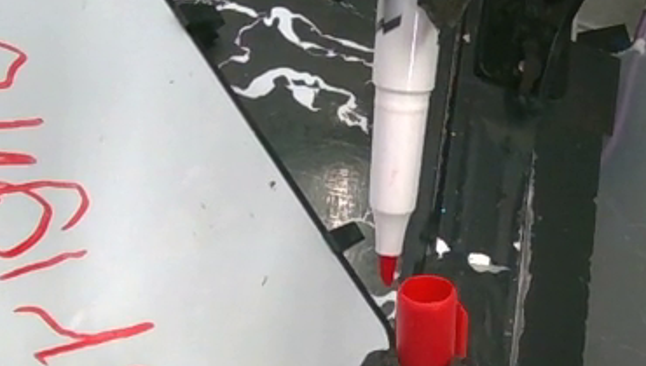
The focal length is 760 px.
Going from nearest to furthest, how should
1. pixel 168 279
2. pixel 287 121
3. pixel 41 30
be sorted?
1. pixel 168 279
2. pixel 41 30
3. pixel 287 121

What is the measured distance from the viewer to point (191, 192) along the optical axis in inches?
15.47

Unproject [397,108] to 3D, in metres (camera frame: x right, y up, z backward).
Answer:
(0.012, 0.011, -0.120)

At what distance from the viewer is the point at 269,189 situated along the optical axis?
1.410 ft

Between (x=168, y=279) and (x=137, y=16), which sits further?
(x=137, y=16)

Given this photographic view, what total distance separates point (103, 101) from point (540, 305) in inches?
11.81

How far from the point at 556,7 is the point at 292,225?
10.29 inches

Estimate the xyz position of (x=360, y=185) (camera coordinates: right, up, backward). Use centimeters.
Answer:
(2.6, -0.2, -48.8)

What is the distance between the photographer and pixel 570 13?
1.783 ft

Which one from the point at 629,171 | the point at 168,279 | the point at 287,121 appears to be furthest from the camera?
the point at 629,171

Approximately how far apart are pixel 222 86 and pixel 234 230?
0.094m

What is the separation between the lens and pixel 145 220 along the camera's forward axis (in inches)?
14.44

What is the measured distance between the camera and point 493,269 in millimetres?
496

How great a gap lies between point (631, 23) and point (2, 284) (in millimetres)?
476

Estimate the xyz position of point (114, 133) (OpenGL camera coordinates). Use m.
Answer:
(-0.097, 0.022, -0.382)

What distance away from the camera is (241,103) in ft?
1.578

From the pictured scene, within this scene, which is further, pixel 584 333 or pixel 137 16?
pixel 584 333

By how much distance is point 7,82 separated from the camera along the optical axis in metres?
0.361

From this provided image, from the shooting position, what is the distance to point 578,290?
19.98 inches

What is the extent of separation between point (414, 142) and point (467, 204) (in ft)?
1.280

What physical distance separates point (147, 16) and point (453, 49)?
0.204 meters

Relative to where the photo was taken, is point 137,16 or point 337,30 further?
point 337,30

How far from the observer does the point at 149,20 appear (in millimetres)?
439
